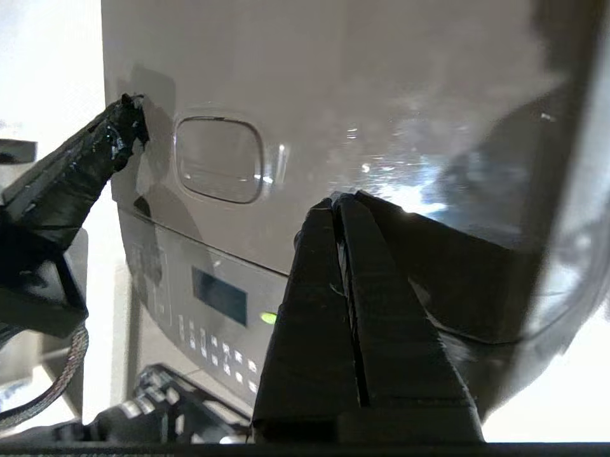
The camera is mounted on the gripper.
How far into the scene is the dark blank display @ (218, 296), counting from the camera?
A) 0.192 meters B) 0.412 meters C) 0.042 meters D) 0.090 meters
A
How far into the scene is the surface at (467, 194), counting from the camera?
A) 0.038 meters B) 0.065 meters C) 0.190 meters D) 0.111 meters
D
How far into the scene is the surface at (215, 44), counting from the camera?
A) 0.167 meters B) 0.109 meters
A
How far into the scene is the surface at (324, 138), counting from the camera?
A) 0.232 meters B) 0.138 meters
B
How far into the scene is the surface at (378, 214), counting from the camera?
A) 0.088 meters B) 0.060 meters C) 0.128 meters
C
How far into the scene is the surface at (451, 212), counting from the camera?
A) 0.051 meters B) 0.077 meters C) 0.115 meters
C
